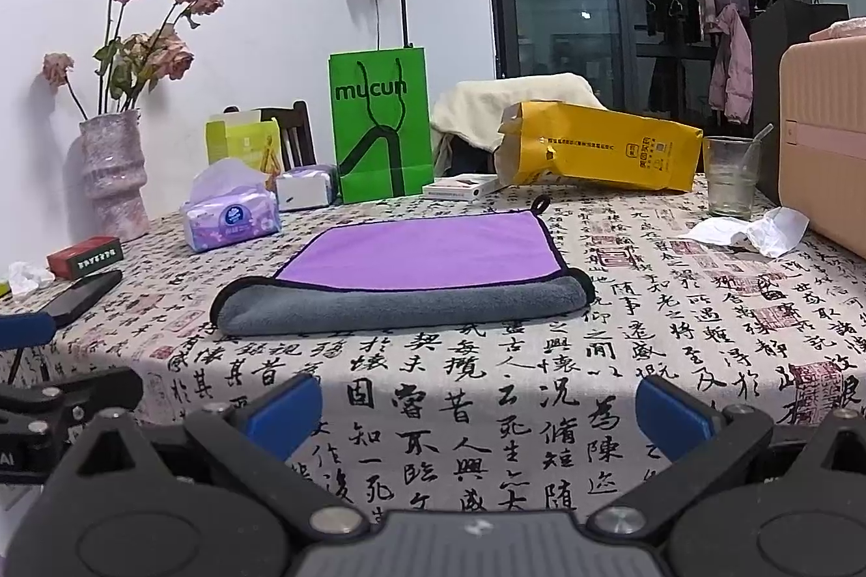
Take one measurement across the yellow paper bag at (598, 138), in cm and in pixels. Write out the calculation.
Real size ≈ 11.1 cm
Endpoints: (597, 180), (599, 109)
Apparent size = sqrt((599 - 597)^2 + (180 - 109)^2) = 71 px
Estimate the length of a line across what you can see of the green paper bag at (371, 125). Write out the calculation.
Real size ≈ 17.2 cm
Endpoints: (333, 129), (428, 120)
Apparent size = sqrt((428 - 333)^2 + (129 - 120)^2) = 95 px
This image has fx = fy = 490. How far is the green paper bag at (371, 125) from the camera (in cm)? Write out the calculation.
Depth = focal length * real size / apparent size = 490 * 17.2 / 95 = 88.7 cm
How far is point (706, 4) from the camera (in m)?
2.782
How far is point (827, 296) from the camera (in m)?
0.337
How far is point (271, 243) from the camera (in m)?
0.622
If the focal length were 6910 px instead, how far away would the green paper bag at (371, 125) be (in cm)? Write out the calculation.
Depth = focal length * real size / apparent size = 6910 * 17.2 / 95 = 1251.1 cm
